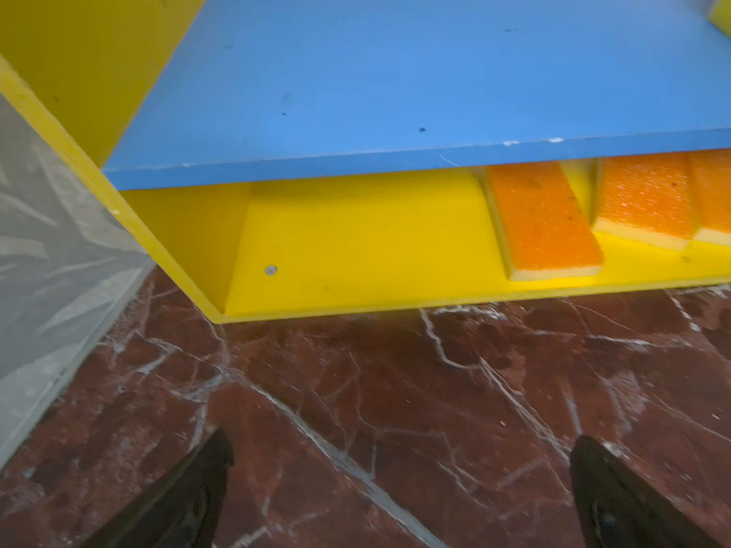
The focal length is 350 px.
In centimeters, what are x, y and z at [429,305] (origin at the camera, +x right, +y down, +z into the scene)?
(5.2, 2.3, 27.5)

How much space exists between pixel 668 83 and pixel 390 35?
165 mm

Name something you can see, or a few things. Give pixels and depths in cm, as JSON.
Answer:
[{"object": "skewed orange-topped sponge", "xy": [544, 217], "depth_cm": 27.0}]

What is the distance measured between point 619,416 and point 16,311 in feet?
1.470

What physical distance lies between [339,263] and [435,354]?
103 millimetres

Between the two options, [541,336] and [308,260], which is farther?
[308,260]

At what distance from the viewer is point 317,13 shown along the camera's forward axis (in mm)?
249

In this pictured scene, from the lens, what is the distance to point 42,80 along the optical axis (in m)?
0.149

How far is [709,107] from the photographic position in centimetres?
15.7

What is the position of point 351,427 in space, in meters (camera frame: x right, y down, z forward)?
(-0.008, 0.094, 0.238)

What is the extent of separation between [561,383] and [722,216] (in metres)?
0.189

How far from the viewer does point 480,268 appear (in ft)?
0.906

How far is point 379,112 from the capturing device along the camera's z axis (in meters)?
0.179

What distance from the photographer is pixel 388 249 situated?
29.6 centimetres

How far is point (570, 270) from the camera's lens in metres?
0.250

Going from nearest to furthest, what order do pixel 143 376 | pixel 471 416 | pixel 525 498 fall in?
pixel 525 498, pixel 471 416, pixel 143 376

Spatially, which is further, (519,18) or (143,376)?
(143,376)

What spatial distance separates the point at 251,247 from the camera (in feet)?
1.023
